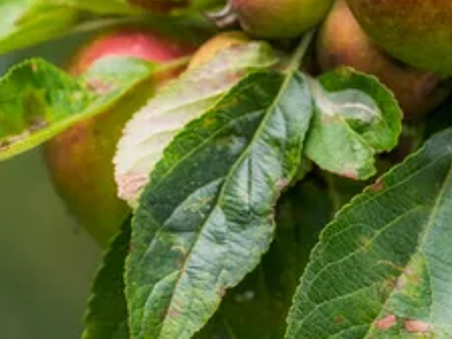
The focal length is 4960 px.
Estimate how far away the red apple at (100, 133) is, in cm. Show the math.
Endpoints: (161, 32), (84, 230)
True span ≈ 4.6 cm
Span in pixels = sqrt((161 - 84)^2 + (230 - 32)^2) = 212 px
Depth = focal length * true span / span in pixels = 4960 * 4.6 / 212 = 107.6 cm
